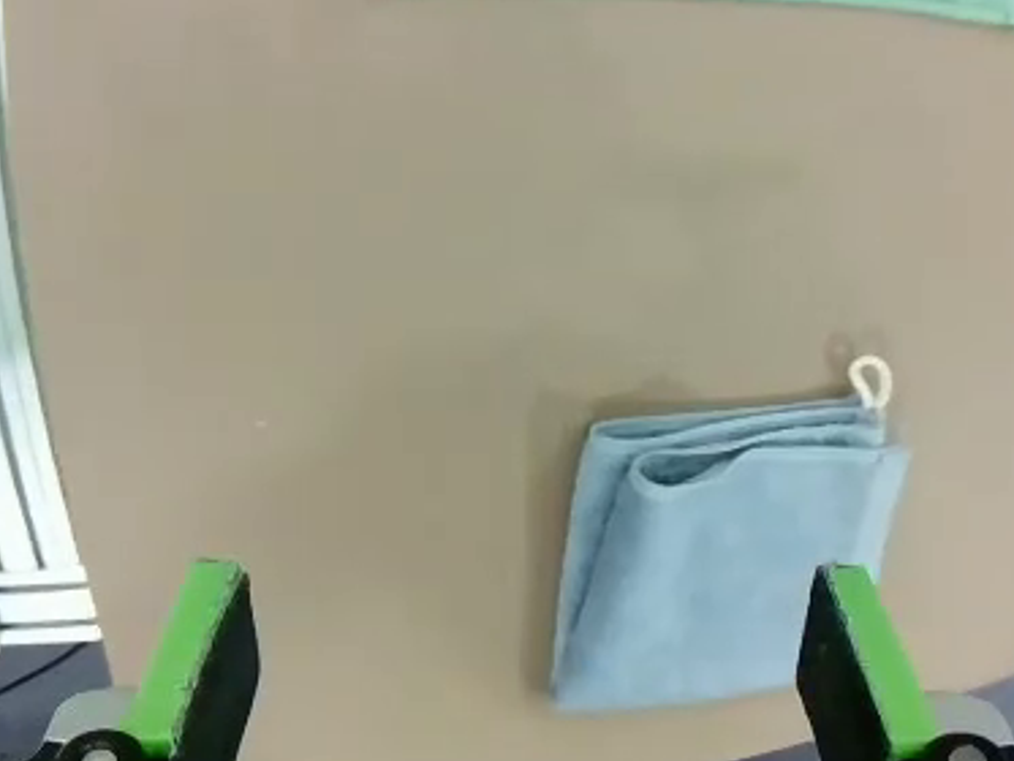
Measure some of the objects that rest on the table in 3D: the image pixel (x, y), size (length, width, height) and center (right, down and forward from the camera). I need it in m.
folded blue towel: [697, 542], [0.179, 0.169, 0.036], [0.116, 0.096, 0.503] m

